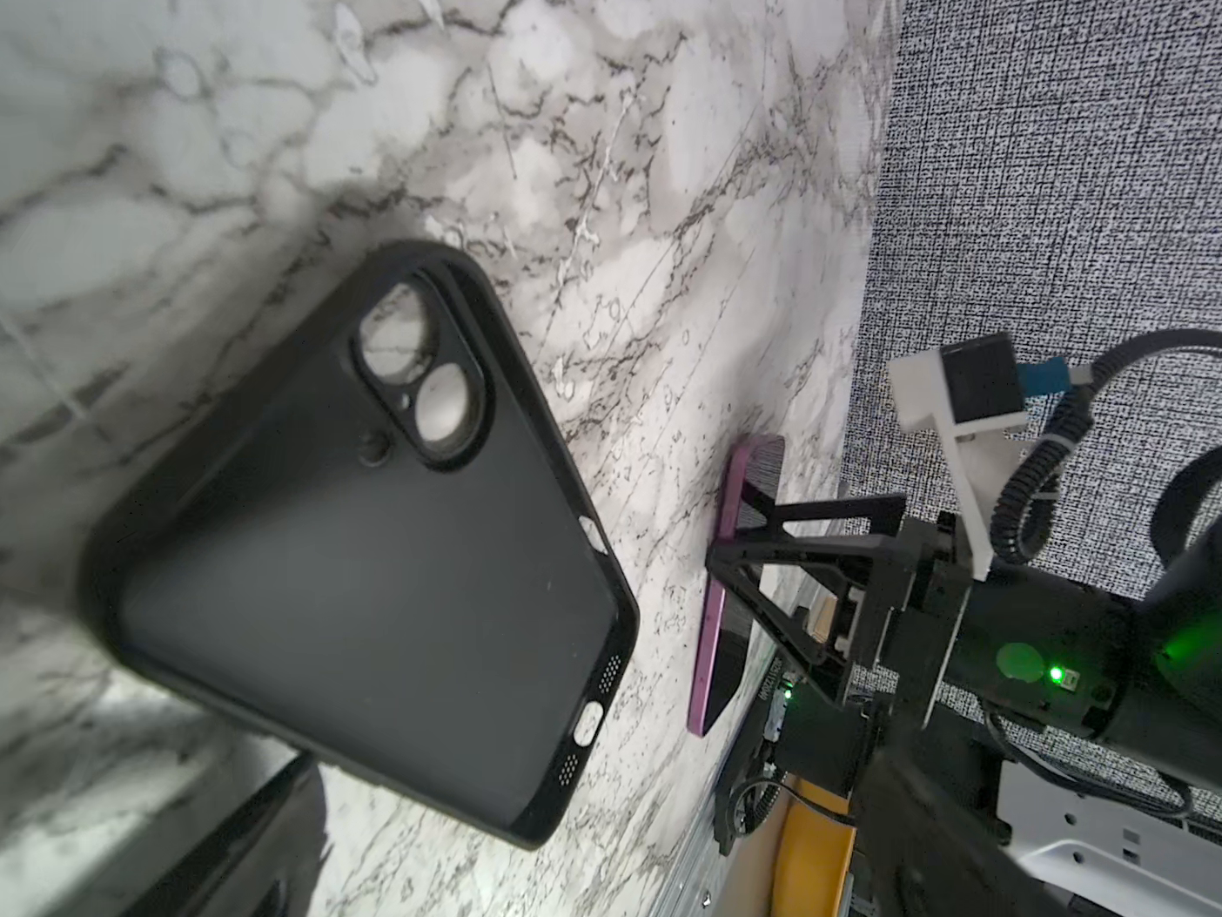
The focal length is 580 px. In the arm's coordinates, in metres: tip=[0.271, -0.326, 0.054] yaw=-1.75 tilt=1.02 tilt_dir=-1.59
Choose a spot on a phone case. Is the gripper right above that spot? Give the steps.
Phone case: at (364, 569)
Spot straight below the gripper: (383, 682)
Error right in the image: about -0.002 m
Error up in the image: about 0.025 m
Image right, in the arm's axes = (cos(yaw), sin(yaw)) = (cos(-1.75), sin(-1.75)) = (-0.178, -0.984)
Image up, in the arm's axes = (-sin(yaw), cos(yaw)) = (0.984, -0.178)
Move = error right * image right + error up * image up = -0.002 * (-0.178, -0.984) + 0.025 * (0.984, -0.178) = (0.025, -0.002) m
Goal = tip + move = (0.271, -0.326) + (0.025, -0.002) = (0.296, -0.328) m
Distance to move = sqrt(0.025^2 + (-0.002)^2) = 0.025 m
Lined up (within 0.02 m)? 0.025 >= 0.02, so no
